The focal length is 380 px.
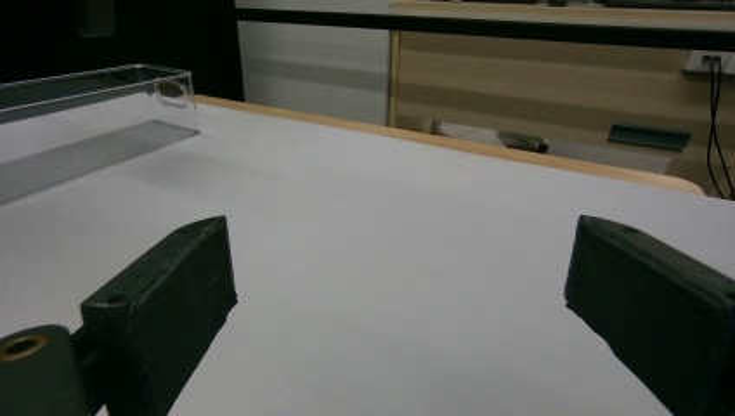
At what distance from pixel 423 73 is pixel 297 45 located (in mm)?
575

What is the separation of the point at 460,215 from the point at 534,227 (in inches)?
2.31

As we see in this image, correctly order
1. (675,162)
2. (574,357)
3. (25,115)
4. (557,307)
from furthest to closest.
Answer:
(675,162) > (25,115) > (557,307) > (574,357)

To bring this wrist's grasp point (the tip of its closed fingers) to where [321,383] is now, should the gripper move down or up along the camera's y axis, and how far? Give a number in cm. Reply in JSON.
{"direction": "down", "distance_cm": 7.6}

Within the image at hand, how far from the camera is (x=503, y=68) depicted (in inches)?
53.08

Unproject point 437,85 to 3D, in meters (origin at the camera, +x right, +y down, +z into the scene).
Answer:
(0.283, -0.487, 1.483)

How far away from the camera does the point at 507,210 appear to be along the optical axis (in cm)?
32.2

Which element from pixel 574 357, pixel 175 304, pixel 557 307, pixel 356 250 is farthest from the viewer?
pixel 356 250

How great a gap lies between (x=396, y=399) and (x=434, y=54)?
1.451 meters

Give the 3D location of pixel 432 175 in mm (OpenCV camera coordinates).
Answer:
(67, -34, 381)

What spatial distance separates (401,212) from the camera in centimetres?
31.8

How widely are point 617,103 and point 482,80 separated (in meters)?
0.450

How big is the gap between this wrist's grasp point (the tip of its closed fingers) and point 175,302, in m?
0.062

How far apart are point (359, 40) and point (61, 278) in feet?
4.762

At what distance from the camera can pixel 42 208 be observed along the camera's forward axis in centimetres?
31.4

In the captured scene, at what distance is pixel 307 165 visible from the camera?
39.6cm

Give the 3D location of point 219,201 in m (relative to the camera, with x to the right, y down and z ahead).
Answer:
(-0.128, -0.006, 0.328)

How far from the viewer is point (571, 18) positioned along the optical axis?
1.174 meters

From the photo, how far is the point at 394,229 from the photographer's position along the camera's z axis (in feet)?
0.969

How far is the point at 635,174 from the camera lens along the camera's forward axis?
0.442 m

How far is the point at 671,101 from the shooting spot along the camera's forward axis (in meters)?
1.169

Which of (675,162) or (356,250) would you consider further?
(675,162)

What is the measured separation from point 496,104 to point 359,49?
22.90 inches

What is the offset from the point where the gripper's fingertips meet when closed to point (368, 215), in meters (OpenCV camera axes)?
(-0.007, -0.003, 0.199)

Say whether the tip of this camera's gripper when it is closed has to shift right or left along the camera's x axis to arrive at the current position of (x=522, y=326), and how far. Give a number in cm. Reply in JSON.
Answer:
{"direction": "right", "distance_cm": 8.0}

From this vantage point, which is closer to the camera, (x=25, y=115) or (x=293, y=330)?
(x=293, y=330)

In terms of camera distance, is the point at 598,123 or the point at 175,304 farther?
the point at 598,123
